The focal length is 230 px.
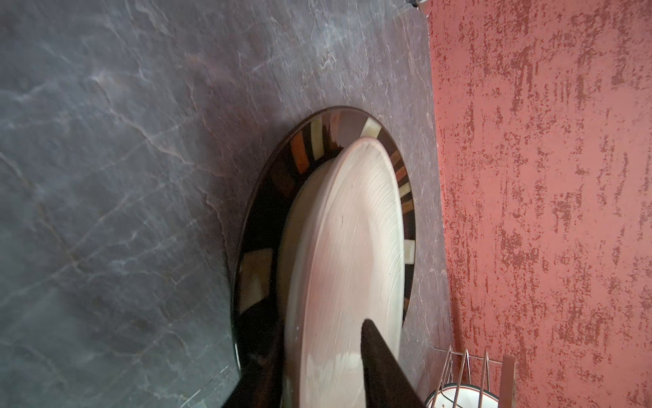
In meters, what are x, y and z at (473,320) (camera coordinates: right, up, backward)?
(0.332, -0.242, -0.506)

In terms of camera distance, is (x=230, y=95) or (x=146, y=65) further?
(x=230, y=95)

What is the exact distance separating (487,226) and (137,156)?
1.682ft

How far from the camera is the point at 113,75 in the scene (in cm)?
9.3

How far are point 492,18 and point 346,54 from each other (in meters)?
0.292

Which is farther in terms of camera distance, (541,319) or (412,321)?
(541,319)

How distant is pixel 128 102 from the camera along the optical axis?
0.096 m

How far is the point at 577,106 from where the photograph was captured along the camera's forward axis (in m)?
0.311

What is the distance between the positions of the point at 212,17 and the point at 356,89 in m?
0.135

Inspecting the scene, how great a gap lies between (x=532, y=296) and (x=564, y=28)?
397 millimetres

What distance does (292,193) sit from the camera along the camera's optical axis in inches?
5.46

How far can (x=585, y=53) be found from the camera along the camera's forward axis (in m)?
0.294

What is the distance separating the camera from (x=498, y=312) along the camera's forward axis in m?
0.466

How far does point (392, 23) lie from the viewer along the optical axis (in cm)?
27.5

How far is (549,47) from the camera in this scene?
311 millimetres

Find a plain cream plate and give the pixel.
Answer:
(352, 230)

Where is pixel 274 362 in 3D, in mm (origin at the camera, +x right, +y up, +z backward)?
(-16, -48, -74)

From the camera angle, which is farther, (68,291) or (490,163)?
(490,163)
